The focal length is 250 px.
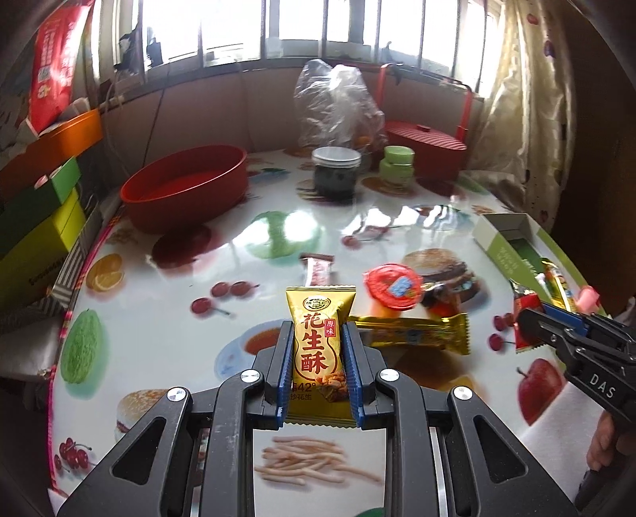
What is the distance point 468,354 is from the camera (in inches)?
6.62

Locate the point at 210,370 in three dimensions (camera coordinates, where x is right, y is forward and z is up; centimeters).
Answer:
(-8.2, 16.7, -8.0)

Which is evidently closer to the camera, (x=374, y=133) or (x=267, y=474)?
(x=267, y=474)

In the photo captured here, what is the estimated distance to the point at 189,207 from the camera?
27.2cm

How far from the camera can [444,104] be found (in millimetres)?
538

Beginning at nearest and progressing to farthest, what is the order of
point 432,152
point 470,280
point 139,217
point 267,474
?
point 267,474
point 470,280
point 139,217
point 432,152

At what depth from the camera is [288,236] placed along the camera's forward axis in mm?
283

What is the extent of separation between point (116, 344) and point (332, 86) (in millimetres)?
472

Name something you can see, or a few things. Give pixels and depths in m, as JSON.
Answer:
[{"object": "upright gold peanut-crisp packet", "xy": [321, 342], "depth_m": 0.103}, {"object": "table", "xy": [167, 334], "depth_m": 0.184}]

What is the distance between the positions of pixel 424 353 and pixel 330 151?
298 millimetres

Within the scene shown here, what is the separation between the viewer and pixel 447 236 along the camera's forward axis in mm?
295

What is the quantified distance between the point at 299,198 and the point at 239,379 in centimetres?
30.4

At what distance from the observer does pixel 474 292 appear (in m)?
0.23

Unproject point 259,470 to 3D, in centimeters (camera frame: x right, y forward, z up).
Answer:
(-3.7, 11.7, -13.5)

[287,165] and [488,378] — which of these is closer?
[488,378]

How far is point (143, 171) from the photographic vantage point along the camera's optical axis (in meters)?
0.34

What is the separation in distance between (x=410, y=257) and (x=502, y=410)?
0.629 ft

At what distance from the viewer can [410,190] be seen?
0.38 metres
